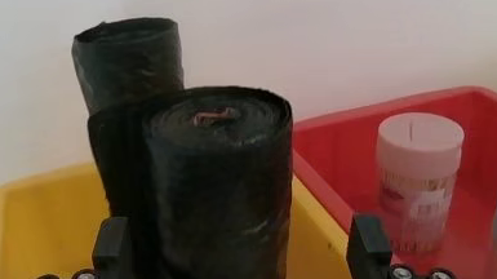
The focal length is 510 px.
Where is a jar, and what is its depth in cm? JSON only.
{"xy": [418, 144], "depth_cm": 30.2}
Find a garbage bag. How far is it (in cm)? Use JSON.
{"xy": [194, 162], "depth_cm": 14.0}
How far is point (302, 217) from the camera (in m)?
0.287
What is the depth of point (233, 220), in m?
0.149
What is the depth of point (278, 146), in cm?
14.5
